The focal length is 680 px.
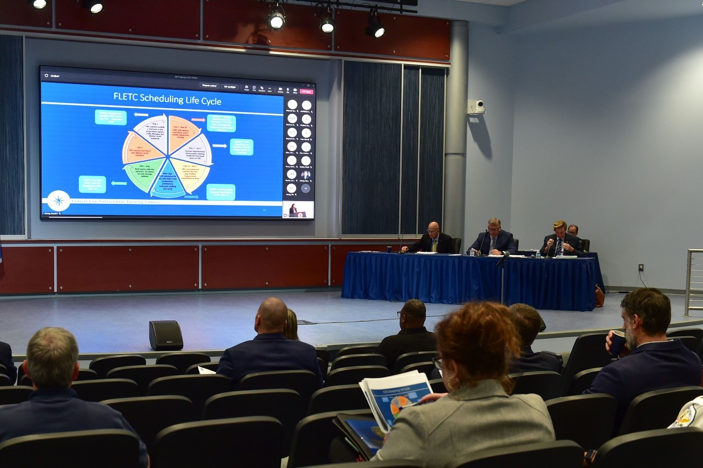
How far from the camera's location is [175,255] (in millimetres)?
9281

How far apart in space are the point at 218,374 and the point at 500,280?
5.71m

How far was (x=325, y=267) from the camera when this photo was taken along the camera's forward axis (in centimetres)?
1008

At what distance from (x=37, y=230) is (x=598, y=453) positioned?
8555mm

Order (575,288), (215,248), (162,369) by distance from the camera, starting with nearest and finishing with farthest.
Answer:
(162,369) → (575,288) → (215,248)

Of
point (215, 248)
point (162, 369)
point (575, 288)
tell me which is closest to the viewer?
point (162, 369)

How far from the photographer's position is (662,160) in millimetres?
10141

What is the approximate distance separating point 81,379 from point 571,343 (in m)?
4.04

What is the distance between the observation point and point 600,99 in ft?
35.1

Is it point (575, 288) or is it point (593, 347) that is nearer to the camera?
point (593, 347)

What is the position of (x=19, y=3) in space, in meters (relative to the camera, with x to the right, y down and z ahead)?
(-4.10, -2.85, 8.35)

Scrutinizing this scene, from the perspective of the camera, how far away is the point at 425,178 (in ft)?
34.4

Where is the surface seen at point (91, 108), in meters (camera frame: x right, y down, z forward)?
(-3.38, -1.63, 8.80)

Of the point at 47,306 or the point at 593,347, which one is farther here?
the point at 47,306

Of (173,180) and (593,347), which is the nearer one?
(593,347)

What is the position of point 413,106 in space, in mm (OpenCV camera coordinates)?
(946, -1948, 10367)

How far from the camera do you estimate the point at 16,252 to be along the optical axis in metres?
8.52

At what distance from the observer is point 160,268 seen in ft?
30.2

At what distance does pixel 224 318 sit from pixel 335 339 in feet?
5.62

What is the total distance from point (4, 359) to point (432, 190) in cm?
767

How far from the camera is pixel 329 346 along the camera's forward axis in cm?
504

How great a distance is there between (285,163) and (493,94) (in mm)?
3720

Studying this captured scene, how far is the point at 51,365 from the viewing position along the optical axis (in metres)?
1.93
